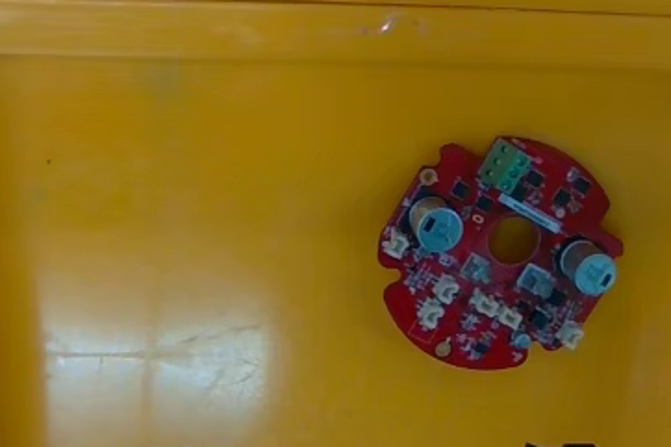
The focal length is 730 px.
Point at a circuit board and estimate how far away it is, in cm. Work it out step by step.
Location: (451, 286)
Opposite edges: (440, 358), (557, 150)
Size in the image = sqrt((557 - 440)^2 + (358 - 150)^2) = 239 px
Actual size: about 9.1 cm
Distance from the camera = focal length * actual size / size in the image = 730 * 9.1 / 239 = 27.8 cm
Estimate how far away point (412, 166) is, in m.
0.267
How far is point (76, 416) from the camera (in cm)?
29.7
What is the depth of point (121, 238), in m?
0.269
